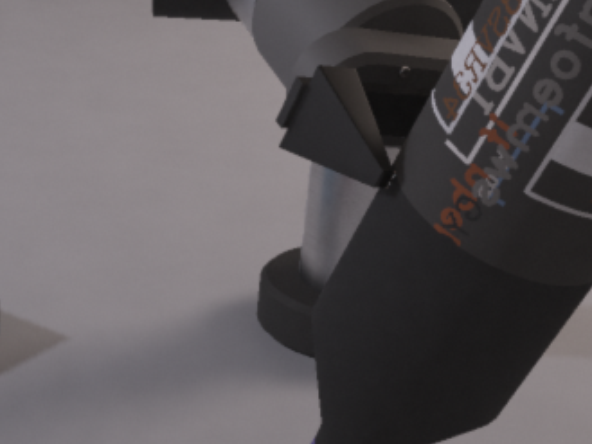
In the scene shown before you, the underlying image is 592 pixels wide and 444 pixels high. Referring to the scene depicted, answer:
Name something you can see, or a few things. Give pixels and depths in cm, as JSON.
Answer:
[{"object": "bottle", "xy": [560, 133], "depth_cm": 42.4}]

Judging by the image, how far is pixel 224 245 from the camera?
3.148 ft

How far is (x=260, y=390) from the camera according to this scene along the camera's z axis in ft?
2.483

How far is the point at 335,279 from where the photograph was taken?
0.506m

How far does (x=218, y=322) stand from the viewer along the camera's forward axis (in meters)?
0.837
